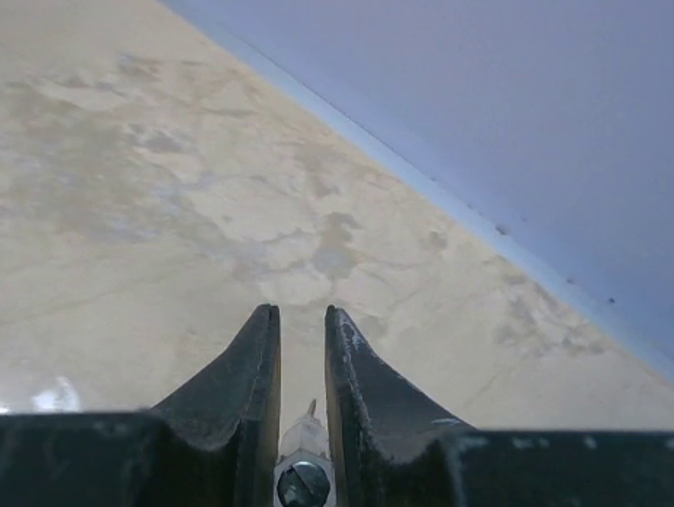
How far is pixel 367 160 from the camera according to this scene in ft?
1.28

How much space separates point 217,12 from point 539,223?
274mm

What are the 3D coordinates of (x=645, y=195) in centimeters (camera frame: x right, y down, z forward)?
(17.7, -3.3, 33.5)

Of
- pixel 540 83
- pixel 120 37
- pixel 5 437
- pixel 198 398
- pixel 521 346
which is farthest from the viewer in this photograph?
pixel 120 37

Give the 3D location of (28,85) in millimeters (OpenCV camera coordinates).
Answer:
(-189, -103, 339)

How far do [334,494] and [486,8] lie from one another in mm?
286

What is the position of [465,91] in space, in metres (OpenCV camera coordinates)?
(0.078, -0.100, 0.354)

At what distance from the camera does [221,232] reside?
0.33 meters

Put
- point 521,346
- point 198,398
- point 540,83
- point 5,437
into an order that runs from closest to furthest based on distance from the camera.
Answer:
1. point 5,437
2. point 198,398
3. point 540,83
4. point 521,346

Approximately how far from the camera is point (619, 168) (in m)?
0.33

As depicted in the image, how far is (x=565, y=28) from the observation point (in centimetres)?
30.0

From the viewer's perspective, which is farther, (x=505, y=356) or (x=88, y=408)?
(x=505, y=356)

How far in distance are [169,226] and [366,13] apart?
0.587ft

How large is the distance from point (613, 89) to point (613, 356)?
6.57 inches

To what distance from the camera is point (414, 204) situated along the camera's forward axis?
38.4 centimetres

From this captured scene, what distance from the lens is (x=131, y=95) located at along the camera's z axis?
0.36 metres

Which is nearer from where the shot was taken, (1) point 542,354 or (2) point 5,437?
(2) point 5,437

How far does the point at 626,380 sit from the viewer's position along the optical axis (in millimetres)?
363

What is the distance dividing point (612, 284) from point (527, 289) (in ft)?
0.20

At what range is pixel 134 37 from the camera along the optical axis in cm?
38.4

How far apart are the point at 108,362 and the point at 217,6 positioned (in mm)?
273

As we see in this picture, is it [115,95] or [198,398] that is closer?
[198,398]

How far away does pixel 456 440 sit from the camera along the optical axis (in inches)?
1.35
